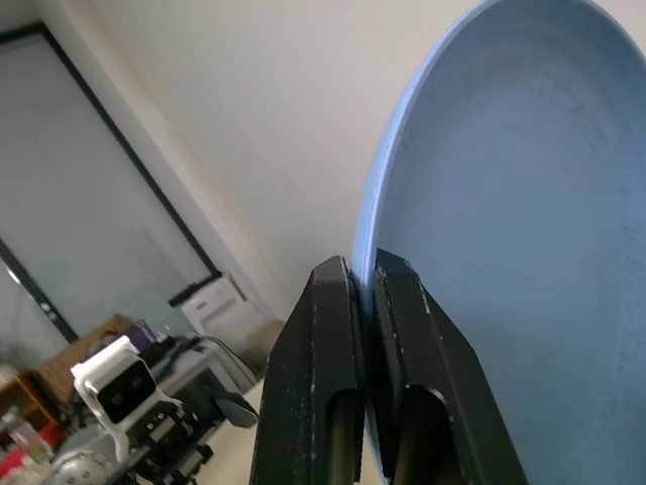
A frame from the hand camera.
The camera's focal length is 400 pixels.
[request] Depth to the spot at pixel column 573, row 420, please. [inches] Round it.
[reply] 6 inches
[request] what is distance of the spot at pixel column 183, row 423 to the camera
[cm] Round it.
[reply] 32 centimeters
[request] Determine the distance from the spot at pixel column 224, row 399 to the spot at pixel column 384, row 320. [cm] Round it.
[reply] 29 centimeters
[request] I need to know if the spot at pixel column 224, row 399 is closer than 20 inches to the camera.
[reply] Yes
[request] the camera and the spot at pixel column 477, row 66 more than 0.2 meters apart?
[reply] No
